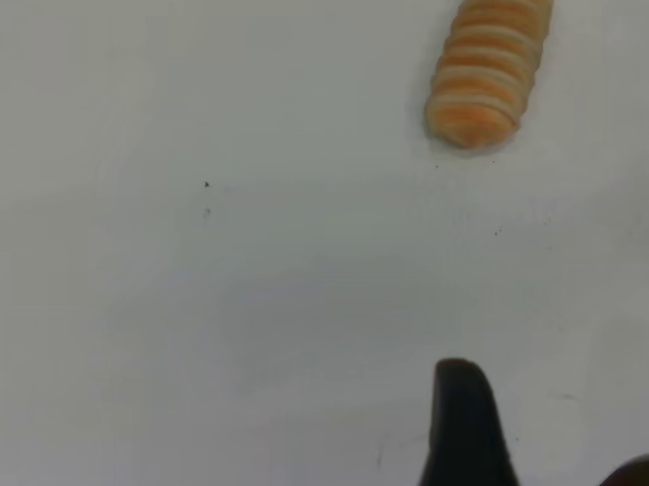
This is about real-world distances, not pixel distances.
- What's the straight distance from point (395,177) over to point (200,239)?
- 5.3 inches
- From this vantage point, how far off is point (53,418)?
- 17.0 inches
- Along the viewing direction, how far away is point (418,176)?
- 19.6 inches
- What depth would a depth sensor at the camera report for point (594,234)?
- 18.4 inches
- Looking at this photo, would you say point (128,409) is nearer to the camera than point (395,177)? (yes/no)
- Yes
